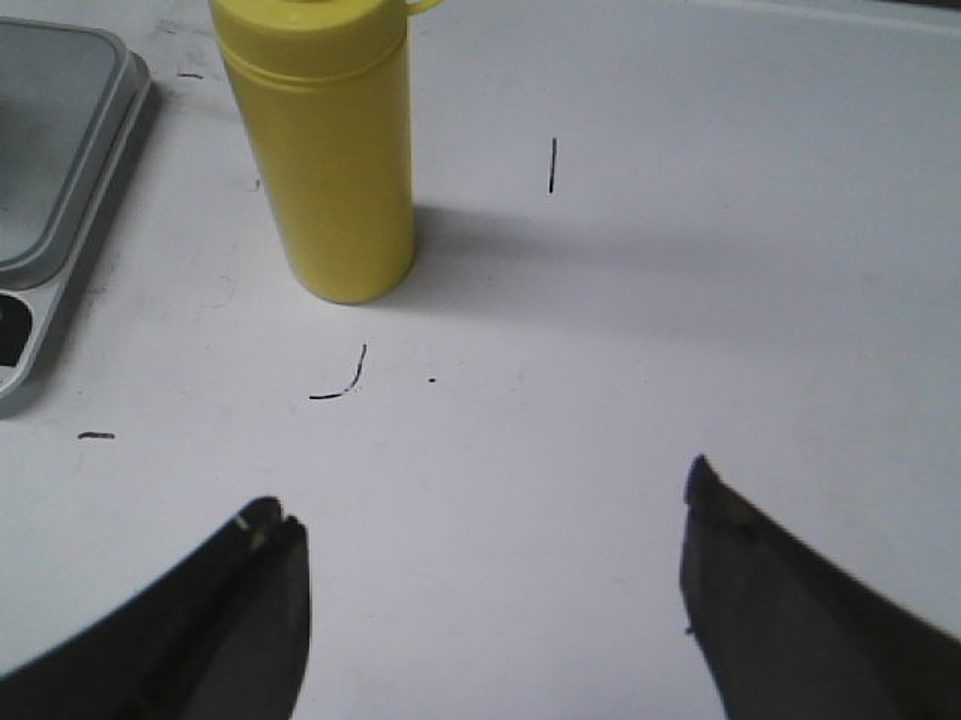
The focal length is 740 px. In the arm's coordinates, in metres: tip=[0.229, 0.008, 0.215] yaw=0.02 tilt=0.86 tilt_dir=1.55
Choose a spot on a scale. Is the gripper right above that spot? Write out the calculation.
Scale: pixel (75, 89)
Going straight down, the gripper lands at: (473, 667)
Error right in the image: about -0.191 m
Error up in the image: about 0.256 m
Image right, in the arm's axes = (cos(yaw), sin(yaw)) = (cos(0.02), sin(0.02)) = (1.000, 0.020)
Image up, in the arm's axes = (-sin(yaw), cos(yaw)) = (-0.020, 1.000)
Move = error right * image right + error up * image up = -0.191 * (1.000, 0.020) + 0.256 * (-0.020, 1.000) = (-0.196, 0.252) m
New position = tip + move = (0.229, 0.008) + (-0.196, 0.252) = (0.033, 0.260) m
Length of the move = sqrt((-0.196)^2 + 0.252^2) = 0.319 m
Lined up (within 0.02 m)? 0.319 >= 0.02, so no
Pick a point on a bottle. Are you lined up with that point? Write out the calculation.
Bottle: pixel (316, 66)
Going straight down, the gripper lands at: (473, 667)
Error right in the image: about -0.050 m
Error up in the image: about 0.157 m
Image right, in the arm's axes = (cos(yaw), sin(yaw)) = (cos(0.02), sin(0.02)) = (1.000, 0.020)
Image up, in the arm's axes = (-sin(yaw), cos(yaw)) = (-0.020, 1.000)
Move = error right * image right + error up * image up = -0.050 * (1.000, 0.020) + 0.157 * (-0.020, 1.000) = (-0.053, 0.156) m
New position = tip + move = (0.229, 0.008) + (-0.053, 0.156) = (0.176, 0.164) m
Length of the move = sqrt((-0.053)^2 + 0.156^2) = 0.165 m
Lined up (within 0.02 m)? 0.165 >= 0.02, so no
